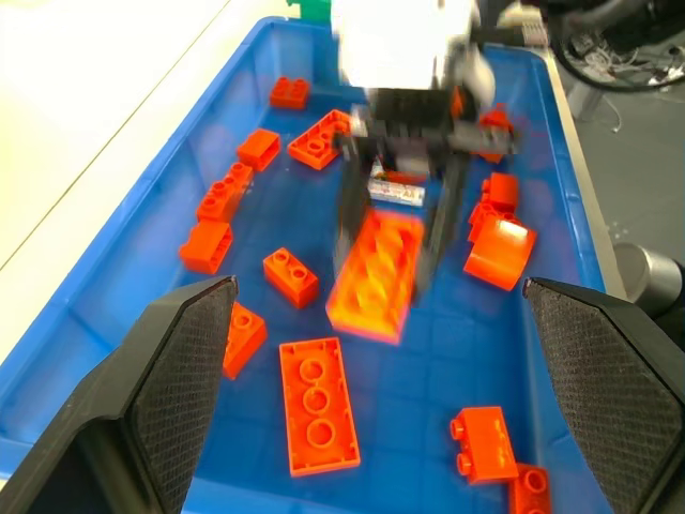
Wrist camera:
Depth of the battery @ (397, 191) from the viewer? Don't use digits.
two hundred eighty-one millimetres
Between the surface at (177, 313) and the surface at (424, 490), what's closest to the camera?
the surface at (177, 313)
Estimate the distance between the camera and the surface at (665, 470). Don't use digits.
sixty-one millimetres
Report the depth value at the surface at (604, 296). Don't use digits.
seventy-eight millimetres
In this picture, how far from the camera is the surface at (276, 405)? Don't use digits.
two hundred five millimetres
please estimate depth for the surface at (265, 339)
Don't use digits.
two hundred twenty-seven millimetres
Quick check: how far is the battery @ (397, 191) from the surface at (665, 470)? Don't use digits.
two hundred thirty-three millimetres
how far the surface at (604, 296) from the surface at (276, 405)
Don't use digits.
one hundred sixty-four millimetres
